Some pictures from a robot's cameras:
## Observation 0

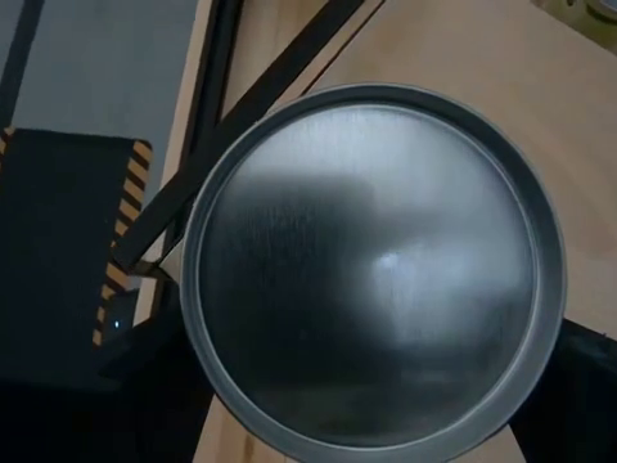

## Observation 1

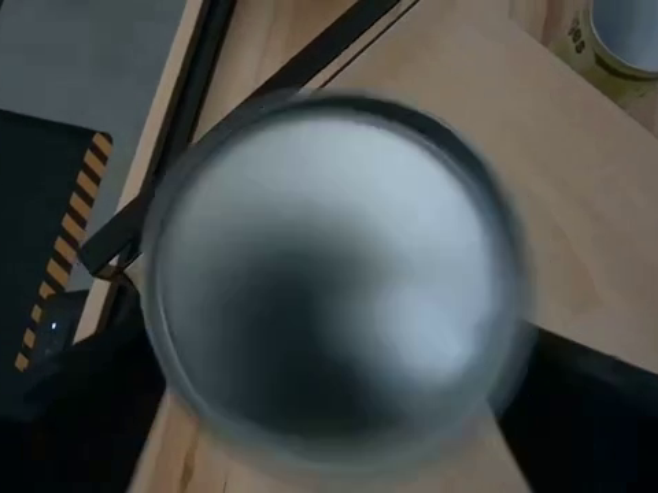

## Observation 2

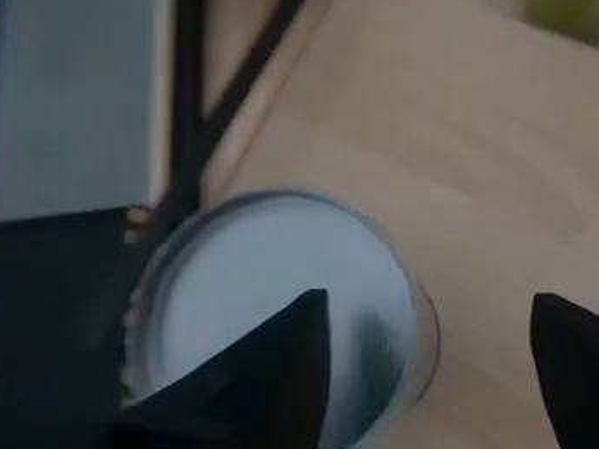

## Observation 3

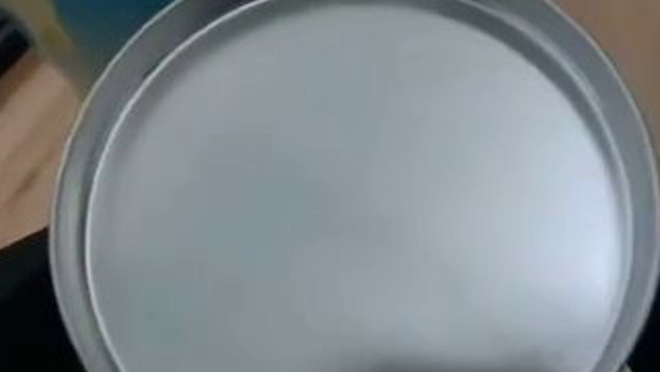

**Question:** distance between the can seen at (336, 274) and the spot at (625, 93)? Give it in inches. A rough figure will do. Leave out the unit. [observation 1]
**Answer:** 11

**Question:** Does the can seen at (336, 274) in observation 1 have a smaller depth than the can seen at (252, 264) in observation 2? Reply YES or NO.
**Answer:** YES

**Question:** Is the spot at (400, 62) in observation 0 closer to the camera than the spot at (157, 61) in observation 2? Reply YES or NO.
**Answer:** YES

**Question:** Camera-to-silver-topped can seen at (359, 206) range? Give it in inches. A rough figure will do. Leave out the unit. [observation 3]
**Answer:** 3

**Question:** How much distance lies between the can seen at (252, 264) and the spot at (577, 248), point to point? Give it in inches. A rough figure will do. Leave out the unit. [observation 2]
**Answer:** 5

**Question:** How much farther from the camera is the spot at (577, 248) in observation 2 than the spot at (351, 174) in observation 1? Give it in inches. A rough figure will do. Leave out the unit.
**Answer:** 5

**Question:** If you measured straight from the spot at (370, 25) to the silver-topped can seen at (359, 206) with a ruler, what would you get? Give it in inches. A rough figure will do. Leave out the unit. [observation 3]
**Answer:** 1

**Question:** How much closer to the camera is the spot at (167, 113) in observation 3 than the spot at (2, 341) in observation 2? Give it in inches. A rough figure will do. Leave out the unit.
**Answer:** 53

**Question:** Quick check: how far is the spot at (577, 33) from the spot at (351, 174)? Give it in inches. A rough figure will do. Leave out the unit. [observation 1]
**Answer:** 11

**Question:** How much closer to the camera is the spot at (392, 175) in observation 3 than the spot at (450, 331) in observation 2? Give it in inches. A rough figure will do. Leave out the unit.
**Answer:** 5

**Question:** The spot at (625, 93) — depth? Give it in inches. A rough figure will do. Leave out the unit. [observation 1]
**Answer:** 11

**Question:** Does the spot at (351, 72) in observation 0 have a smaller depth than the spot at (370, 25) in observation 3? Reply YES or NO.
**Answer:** NO

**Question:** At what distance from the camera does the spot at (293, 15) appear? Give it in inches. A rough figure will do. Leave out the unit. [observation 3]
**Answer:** 4

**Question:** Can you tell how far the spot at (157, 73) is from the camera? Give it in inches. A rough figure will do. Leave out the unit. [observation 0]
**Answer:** 52

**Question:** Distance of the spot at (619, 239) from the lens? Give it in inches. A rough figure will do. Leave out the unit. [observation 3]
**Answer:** 3

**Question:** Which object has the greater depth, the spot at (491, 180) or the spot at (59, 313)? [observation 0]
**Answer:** spot at (59, 313)

